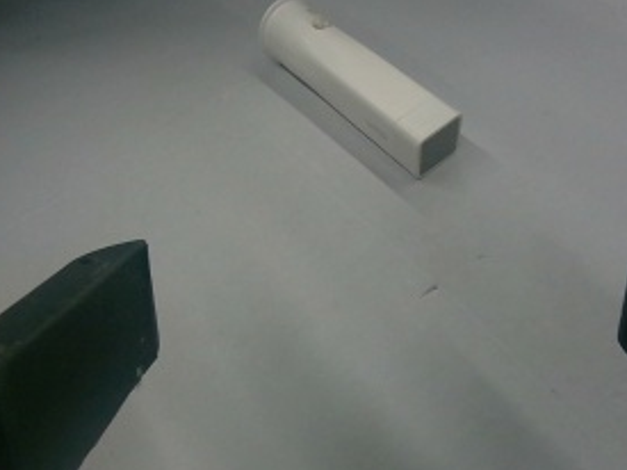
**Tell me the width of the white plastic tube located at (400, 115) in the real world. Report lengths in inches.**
To fit around the white plastic tube located at (400, 115), the fingers should spread 0.9 inches.

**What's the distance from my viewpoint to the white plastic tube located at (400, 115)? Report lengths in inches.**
From where the picture was taken, the white plastic tube located at (400, 115) is about 6.3 inches away.

